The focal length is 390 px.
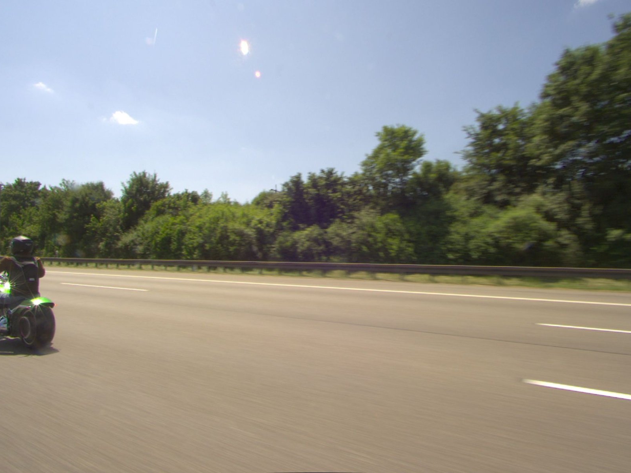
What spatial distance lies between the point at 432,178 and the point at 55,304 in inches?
967

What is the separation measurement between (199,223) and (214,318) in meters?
24.3

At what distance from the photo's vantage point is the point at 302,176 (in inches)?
1136

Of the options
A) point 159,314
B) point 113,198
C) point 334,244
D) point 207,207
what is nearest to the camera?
point 159,314

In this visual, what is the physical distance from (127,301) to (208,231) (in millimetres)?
20073

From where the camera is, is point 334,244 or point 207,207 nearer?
point 334,244

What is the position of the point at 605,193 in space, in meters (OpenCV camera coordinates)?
(13.73, -1.95, 18.38)

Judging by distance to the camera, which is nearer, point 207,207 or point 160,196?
point 207,207

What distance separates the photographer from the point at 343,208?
2710 centimetres

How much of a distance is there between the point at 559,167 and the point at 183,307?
70.9 feet

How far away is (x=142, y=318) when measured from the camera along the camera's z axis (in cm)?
810

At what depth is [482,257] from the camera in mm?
20698

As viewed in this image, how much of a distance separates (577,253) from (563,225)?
72.5 inches

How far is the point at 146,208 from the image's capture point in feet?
130

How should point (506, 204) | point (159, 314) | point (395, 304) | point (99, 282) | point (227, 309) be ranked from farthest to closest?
point (506, 204) → point (99, 282) → point (395, 304) → point (227, 309) → point (159, 314)

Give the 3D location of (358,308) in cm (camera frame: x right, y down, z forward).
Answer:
(106, 170, 949)

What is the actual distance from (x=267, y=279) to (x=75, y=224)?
3224 cm

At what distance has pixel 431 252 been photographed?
22368mm

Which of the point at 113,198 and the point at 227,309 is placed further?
the point at 113,198

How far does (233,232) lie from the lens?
98.0ft

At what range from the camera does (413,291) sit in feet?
42.3

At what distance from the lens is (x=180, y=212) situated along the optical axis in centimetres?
3461

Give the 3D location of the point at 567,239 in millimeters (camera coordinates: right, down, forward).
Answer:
(12444, 169, 19143)
